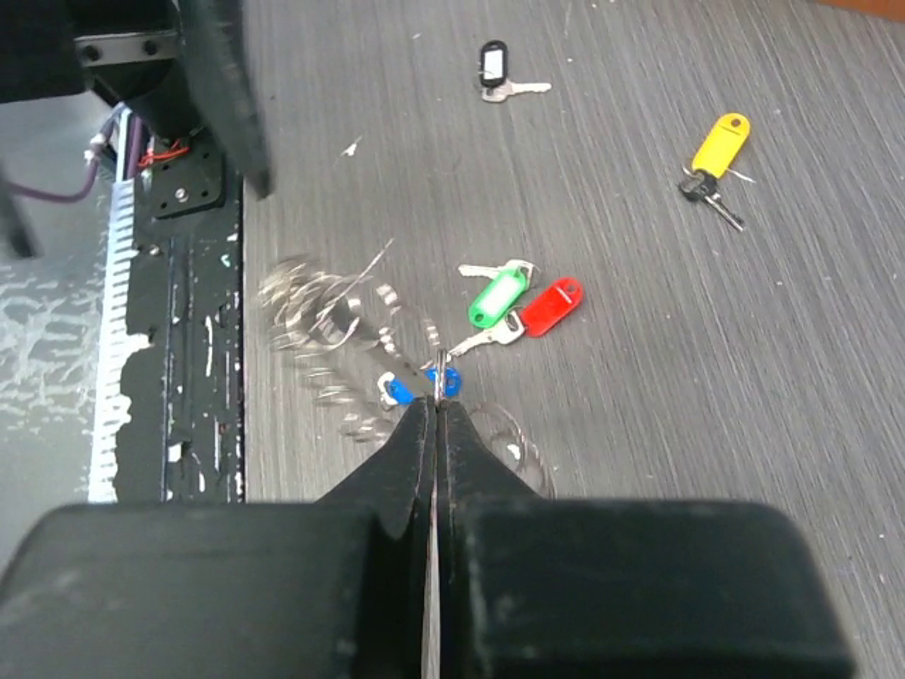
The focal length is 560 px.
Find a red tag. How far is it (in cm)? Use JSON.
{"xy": [560, 297], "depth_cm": 36.8}
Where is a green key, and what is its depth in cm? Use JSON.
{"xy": [498, 297], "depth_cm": 38.1}
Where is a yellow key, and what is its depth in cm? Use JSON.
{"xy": [724, 142], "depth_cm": 37.3}
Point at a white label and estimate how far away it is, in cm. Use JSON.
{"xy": [495, 57], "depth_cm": 44.8}
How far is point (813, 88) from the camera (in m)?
0.382
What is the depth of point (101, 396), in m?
0.437
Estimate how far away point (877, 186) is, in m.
0.352
